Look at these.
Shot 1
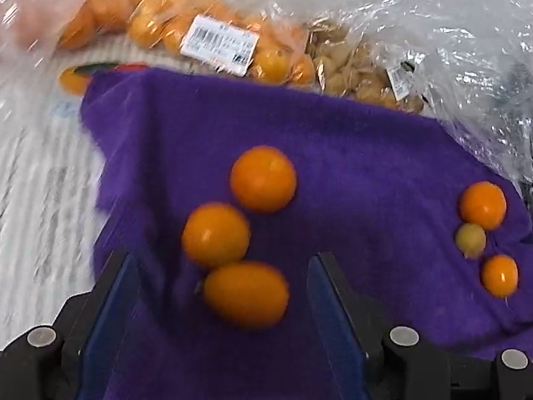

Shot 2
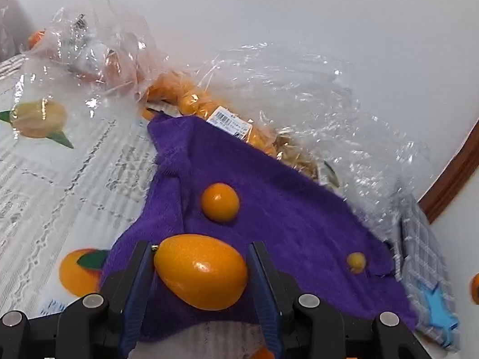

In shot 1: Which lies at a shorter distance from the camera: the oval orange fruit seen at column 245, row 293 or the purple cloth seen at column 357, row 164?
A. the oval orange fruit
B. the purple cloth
A
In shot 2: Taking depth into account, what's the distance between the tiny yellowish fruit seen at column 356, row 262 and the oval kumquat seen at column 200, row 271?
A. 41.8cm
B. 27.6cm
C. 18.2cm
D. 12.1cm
B
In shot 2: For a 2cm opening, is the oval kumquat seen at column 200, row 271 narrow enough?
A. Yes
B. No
B
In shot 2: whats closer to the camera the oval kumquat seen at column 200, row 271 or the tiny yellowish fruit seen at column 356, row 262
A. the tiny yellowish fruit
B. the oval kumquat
B
